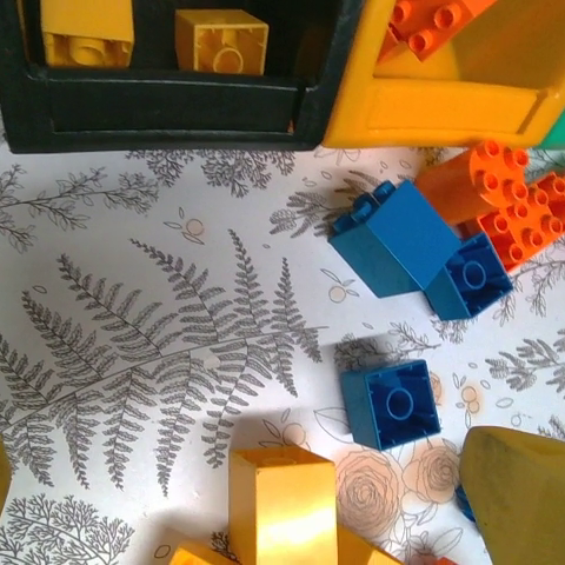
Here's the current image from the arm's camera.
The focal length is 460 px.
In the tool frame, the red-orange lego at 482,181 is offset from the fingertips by 0.11 metres right, 0.03 metres up and 0.13 metres forward.
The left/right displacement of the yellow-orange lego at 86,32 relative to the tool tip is 0.05 metres left.
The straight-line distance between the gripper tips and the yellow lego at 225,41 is 0.16 metres.
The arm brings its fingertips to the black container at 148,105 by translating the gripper 0.03 metres left, 0.06 metres up and 0.10 metres forward.
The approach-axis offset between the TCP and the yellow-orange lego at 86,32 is 0.11 metres.
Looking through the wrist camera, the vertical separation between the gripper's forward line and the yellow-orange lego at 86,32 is 0.08 metres up.
